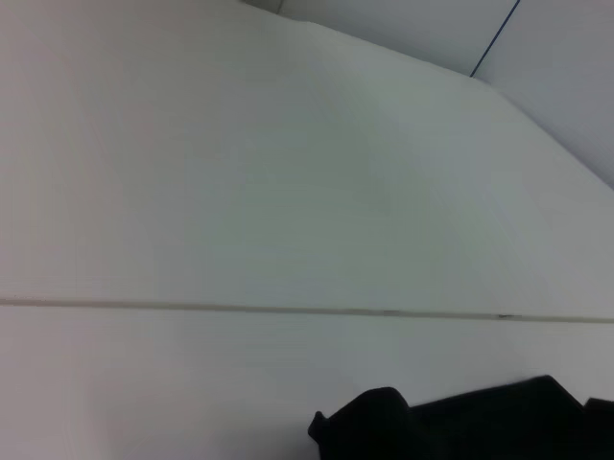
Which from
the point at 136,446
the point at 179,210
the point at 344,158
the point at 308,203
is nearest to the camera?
the point at 136,446

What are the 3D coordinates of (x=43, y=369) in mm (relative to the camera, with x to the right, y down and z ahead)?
(-104, 55, 240)

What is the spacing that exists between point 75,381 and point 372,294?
0.201 m

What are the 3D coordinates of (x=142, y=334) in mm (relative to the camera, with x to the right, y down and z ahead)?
(-74, 48, 276)

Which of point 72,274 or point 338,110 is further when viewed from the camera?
point 338,110

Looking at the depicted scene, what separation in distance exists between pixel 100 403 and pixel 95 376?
1.4cm

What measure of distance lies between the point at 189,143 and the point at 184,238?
0.381ft

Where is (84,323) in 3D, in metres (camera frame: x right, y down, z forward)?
(-0.098, 0.041, 0.267)

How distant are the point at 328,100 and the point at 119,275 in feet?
1.322

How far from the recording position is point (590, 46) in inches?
35.75

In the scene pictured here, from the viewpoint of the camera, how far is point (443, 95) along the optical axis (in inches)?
34.19

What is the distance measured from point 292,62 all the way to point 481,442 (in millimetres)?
505

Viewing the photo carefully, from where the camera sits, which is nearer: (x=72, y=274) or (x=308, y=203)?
(x=72, y=274)

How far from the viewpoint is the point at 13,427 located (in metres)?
0.216

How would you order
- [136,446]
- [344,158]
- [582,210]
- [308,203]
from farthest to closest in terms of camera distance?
[582,210] → [344,158] → [308,203] → [136,446]

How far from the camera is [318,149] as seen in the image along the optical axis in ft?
1.738

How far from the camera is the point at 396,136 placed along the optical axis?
0.645 metres

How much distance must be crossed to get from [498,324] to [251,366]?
0.701 ft

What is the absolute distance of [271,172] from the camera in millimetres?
458

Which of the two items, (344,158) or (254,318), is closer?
(254,318)

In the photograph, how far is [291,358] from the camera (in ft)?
1.001

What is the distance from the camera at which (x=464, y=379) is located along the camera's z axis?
0.355 m

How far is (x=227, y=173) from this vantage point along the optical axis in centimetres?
42.7
